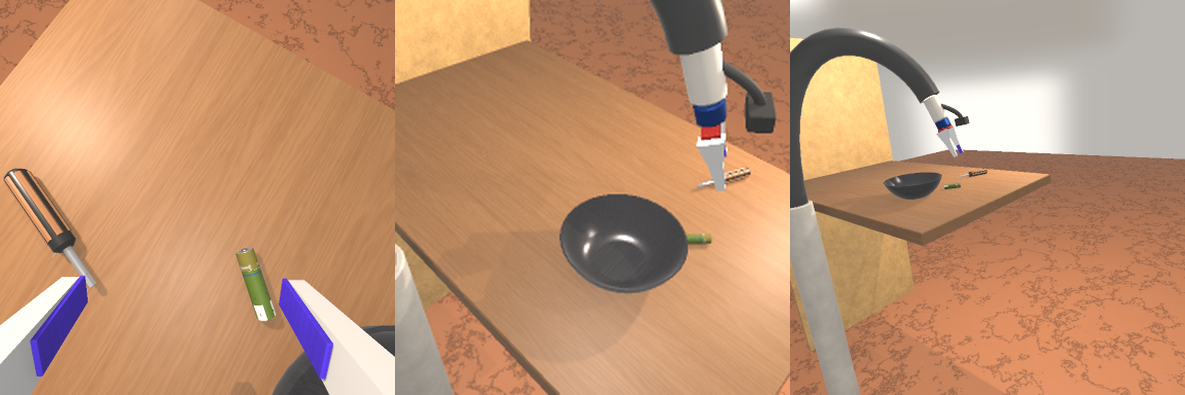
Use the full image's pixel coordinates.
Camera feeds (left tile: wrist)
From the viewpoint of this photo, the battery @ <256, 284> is 16.5 cm away.
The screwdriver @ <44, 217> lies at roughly 15.8 cm from the camera.
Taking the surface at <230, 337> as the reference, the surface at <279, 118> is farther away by 2.7 cm.
